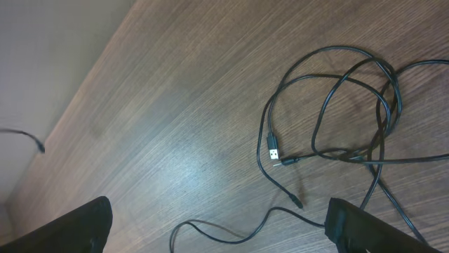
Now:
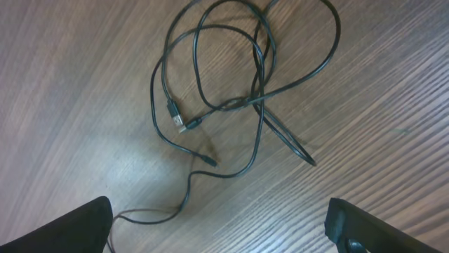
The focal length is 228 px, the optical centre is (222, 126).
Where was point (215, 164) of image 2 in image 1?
[301, 205]
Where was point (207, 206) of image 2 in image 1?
[278, 243]
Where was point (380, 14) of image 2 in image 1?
out of view
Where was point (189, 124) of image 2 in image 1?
[286, 160]
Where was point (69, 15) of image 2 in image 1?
[199, 39]
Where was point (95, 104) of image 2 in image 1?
[198, 117]
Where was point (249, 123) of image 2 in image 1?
[349, 176]
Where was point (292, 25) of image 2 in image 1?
[428, 92]
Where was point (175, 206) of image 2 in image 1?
[244, 232]
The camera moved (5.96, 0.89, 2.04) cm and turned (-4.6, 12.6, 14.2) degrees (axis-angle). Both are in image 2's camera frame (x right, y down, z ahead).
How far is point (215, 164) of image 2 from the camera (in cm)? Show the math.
Same point in image 1: (301, 205)
Lens distortion: small
Without the rotation = (301, 205) rotated by (4.6, -12.6, -14.2) degrees = (261, 167)
Shift in x = 261 - 215 = 46 px
Pixels from centre = 261 - 222 = 39 px
Depth = (focal length * move right - pixels from centre * move ahead) / shift = (228 * 5.96 - 39 * 2.04) / 46 = (1358.88 - 79.56) / 46 = 1279.32 / 46 = 27.8 cm
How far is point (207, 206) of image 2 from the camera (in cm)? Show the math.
Same point in image 1: (278, 243)
Lens distortion: small
Without the rotation = (278, 243) rotated by (4.6, -12.6, -14.2) degrees = (249, 207)
Shift in x = 249 - 207 = 42 px
Pixels from centre = 249 - 222 = 27 px
Depth = (focal length * move right - pixels from centre * move ahead) / shift = (228 * 5.96 - 27 * 2.04) / 42 = (1358.88 - 55.08) / 42 = 1303.8 / 42 = 31.0 cm
